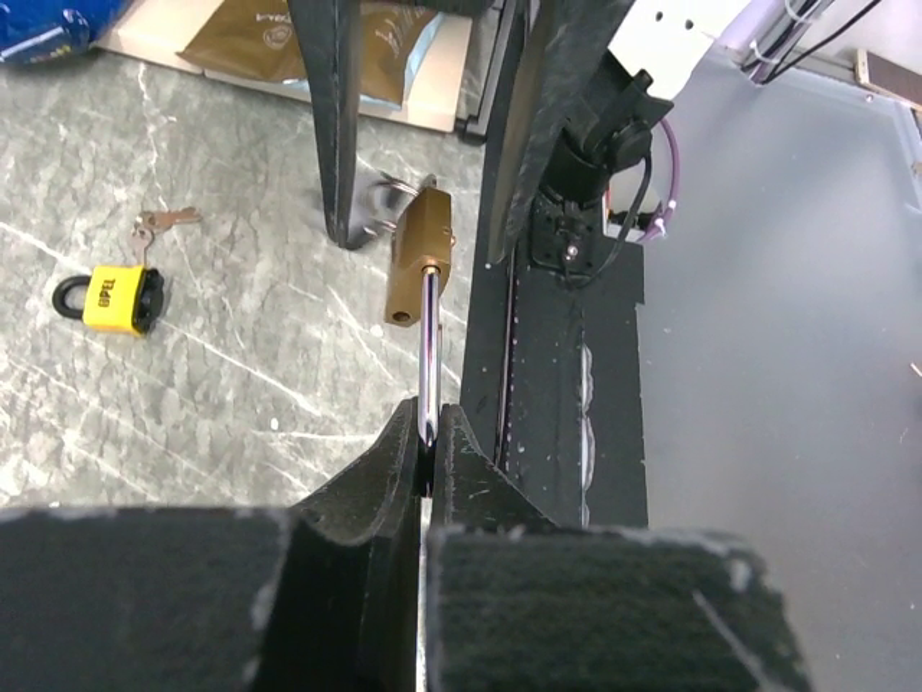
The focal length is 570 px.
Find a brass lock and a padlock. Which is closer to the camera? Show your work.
Brass lock: pixel (421, 244), depth: about 14.0 cm
Padlock: pixel (123, 302), depth: about 38.7 cm
Comparison: 14.0 < 38.7
Closer to the camera: brass lock
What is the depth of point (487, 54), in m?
0.600
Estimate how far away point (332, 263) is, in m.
0.467
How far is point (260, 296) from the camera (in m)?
0.441
